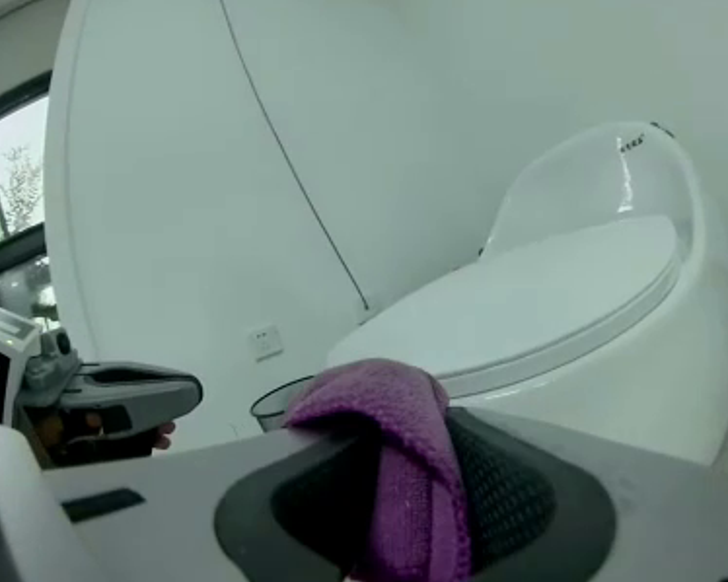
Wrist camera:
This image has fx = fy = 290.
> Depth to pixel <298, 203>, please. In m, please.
0.951 metres
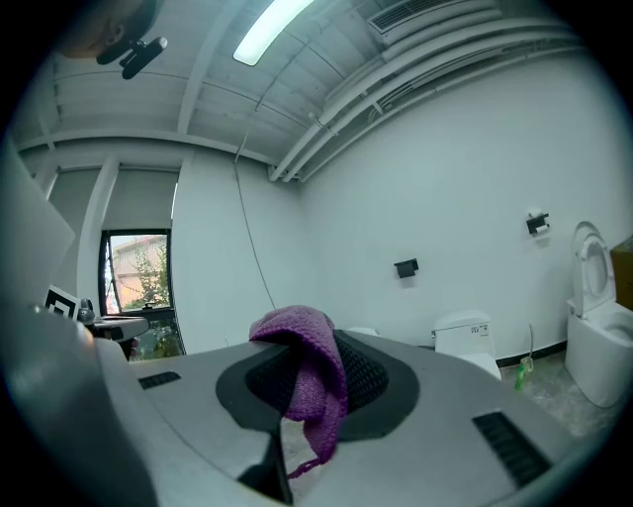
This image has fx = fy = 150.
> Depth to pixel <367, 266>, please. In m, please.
1.513 metres
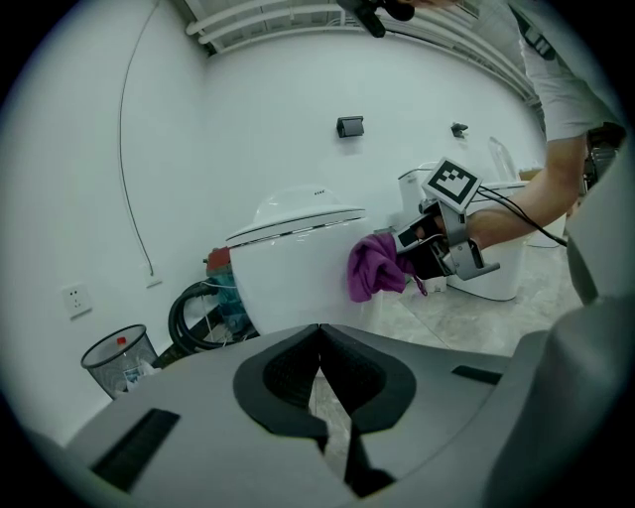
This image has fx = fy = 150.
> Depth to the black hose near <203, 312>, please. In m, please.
0.693 metres
